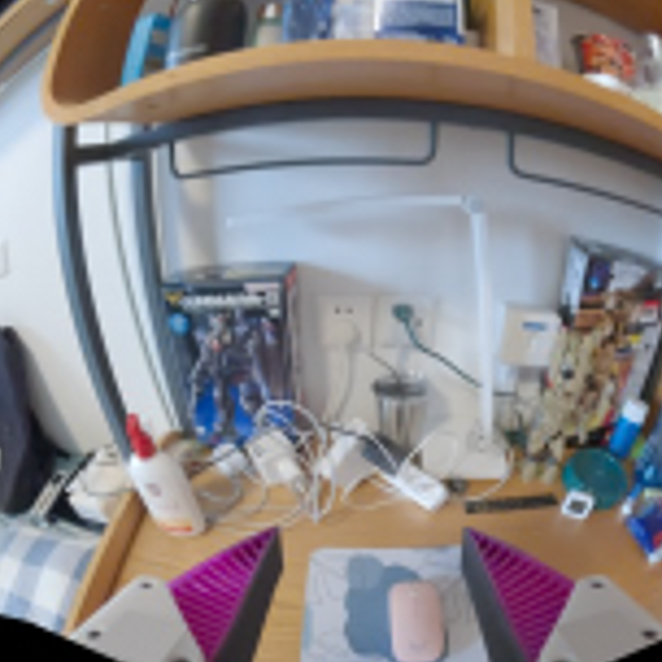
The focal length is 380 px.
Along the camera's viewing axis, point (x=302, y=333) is 62.2 centimeters out.
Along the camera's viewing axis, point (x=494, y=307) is 56.2 centimeters out.
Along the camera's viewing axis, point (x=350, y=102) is 35.5 centimeters out.
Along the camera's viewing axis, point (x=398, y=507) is 50.9 centimeters out.
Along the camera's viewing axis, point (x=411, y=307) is 58.1 centimeters out.
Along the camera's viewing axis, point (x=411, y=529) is 47.1 centimeters out.
